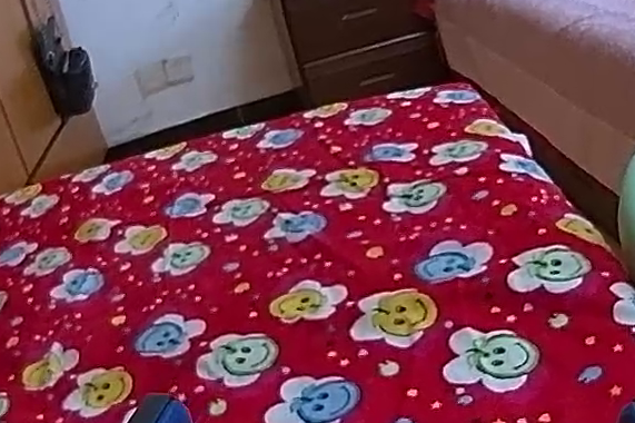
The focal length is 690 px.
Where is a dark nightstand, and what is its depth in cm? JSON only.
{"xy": [355, 35], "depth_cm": 181.9}
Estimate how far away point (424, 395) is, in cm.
25.9
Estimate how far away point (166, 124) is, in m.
2.09
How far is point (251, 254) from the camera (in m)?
0.39
